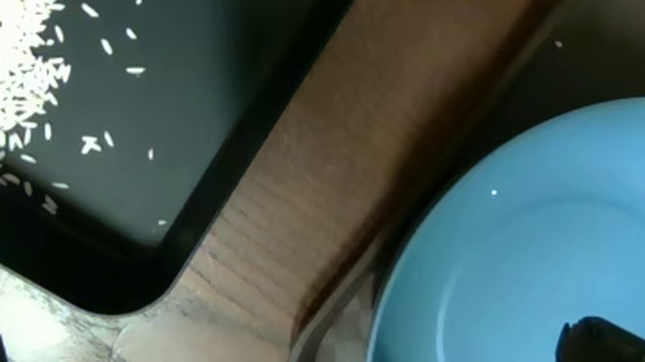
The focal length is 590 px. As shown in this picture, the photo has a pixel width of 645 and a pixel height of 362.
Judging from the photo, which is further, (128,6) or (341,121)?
(341,121)

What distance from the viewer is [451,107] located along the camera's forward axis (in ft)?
0.811

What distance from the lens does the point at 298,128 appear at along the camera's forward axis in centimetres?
23.9

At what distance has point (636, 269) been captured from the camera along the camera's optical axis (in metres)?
0.267

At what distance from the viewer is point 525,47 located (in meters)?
0.245

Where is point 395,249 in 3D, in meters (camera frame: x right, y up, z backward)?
(0.030, -0.028, -0.251)

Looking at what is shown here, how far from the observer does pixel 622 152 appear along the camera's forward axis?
244 millimetres

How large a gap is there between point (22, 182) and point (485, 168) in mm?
174

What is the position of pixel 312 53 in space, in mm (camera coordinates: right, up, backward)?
(-4, 49, -221)

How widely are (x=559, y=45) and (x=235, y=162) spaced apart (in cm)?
14.3

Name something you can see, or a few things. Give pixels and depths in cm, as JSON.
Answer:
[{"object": "black tray", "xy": [238, 54], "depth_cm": 22.7}, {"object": "bowl", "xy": [600, 290], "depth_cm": 26.7}]

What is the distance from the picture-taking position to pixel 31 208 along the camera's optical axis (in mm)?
222

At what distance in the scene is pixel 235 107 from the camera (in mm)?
230

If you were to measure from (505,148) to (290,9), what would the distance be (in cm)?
9.7

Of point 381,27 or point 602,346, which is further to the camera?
point 381,27

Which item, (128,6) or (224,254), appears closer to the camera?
(128,6)

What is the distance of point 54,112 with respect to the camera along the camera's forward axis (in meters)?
0.219

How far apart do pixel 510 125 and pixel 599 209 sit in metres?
0.054
